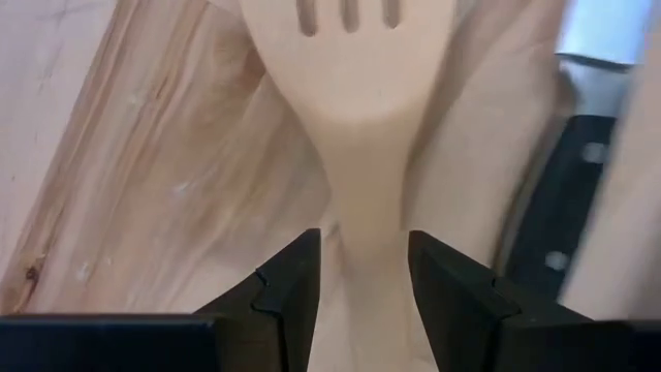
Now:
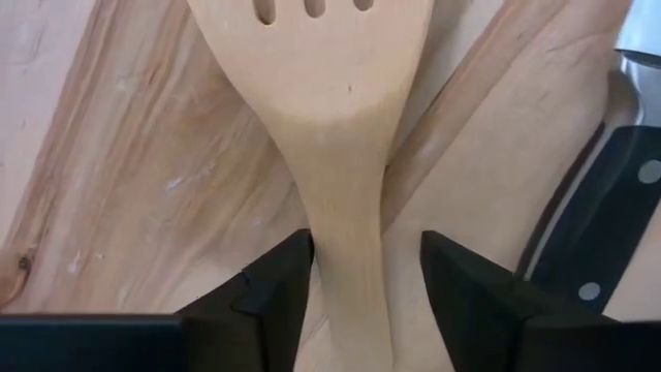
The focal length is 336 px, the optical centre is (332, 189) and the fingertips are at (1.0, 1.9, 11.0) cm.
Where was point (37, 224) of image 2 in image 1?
[46, 234]
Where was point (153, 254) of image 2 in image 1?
[160, 257]
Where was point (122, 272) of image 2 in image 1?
[127, 274]
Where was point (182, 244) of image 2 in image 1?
[188, 246]
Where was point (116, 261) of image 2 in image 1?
[124, 266]
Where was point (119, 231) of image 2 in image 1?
[128, 236]
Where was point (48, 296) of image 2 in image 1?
[54, 304]
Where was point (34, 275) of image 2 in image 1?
[41, 284]
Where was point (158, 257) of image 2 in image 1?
[165, 260]
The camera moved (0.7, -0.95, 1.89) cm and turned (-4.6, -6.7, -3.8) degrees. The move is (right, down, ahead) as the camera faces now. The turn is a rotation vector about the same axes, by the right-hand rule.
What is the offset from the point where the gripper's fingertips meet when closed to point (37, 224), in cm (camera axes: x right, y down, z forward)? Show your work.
Same point in image 1: (46, 234)
Lens distortion: small
Without the rotation = (46, 234) rotated by (4.6, 6.7, 3.8) degrees = (108, 188)
Shift in x = 108 − 37 = 71 px
Pixels from centre = 108 − 332 = -224 px
Depth = (focal length × move right − pixels from centre × move ahead) ÷ shift = (336 × 0.7 − (-224) × 1.89) ÷ 71 = (235.2 − (-423.36)) ÷ 71 = 658.56 ÷ 71 = 9.3 cm
Right of the camera ≈ -8.3 cm
Down from the camera ≈ 1.0 cm
From the fingertips = (right, down, depth) − fingertips = (-8.3, 1.0, 9.3) − (1.0, 1.9, 11.0) = (-9.3, -0.9, -1.7) cm
Is that point where the fingertips would close? no
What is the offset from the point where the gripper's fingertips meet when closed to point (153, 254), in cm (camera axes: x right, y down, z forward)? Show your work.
Same point in image 1: (160, 257)
Lens distortion: small
Without the rotation = (160, 257) rotated by (4.6, 6.7, 3.8) degrees = (206, 217)
Shift in x = 206 − 153 = 53 px
Pixels from centre = 206 − 332 = -126 px
Depth = (focal length × move right − pixels from centre × move ahead) ÷ shift = (336 × 0.7 − (-126) × 1.89) ÷ 53 = (235.2 − (-238.14)) ÷ 53 = 473.34 ÷ 53 = 8.9 cm
Right of the camera = (x − centre x) × depth ÷ focal length = (153 − 332) × 8.9 ÷ 336 = -4.7 cm
Down from the camera = (y − centre y) × depth ÷ focal length = (254 − 189) × 8.9 ÷ 336 = 1.7 cm
From the fingertips = (right, down, depth) − fingertips = (-4.7, 1.7, 8.9) − (1.0, 1.9, 11.0) = (-5.7, -0.2, -2.1) cm
Is that point where the fingertips would close? no
